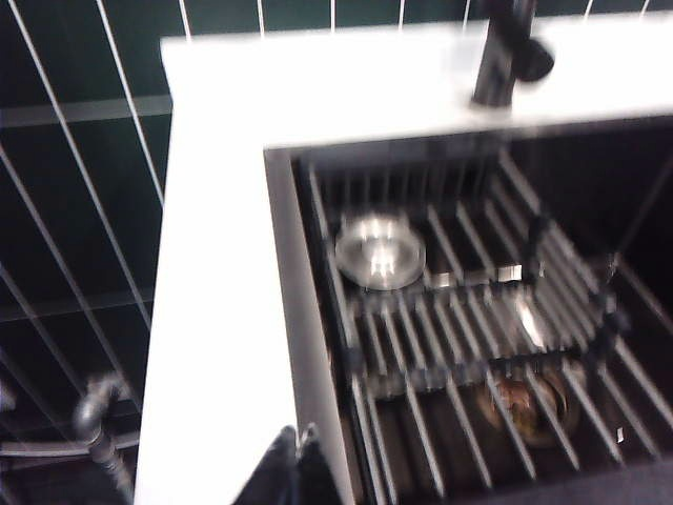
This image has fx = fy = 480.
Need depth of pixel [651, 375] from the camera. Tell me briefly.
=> 52.9 cm, roughly.
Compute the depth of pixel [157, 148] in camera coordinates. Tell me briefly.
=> About 57.6 cm from the camera.
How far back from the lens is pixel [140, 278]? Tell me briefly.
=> That's 70.8 cm.
